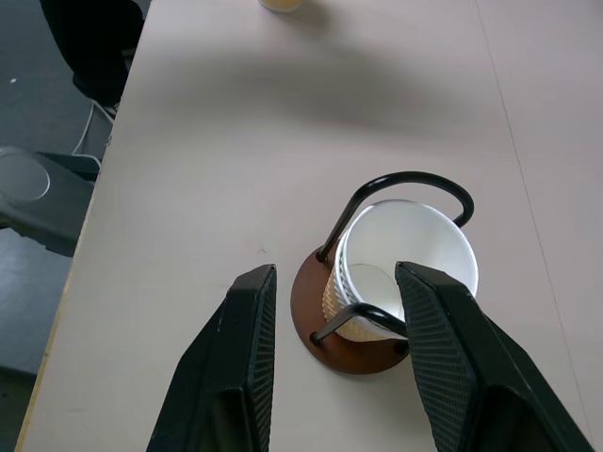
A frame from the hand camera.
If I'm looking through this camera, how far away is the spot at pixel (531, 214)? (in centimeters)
35.1 cm
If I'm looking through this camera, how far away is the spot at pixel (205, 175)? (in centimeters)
31.9 cm
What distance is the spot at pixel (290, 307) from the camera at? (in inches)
11.1 in
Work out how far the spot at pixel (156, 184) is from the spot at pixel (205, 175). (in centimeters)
4.1 cm
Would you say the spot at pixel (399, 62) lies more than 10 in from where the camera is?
yes
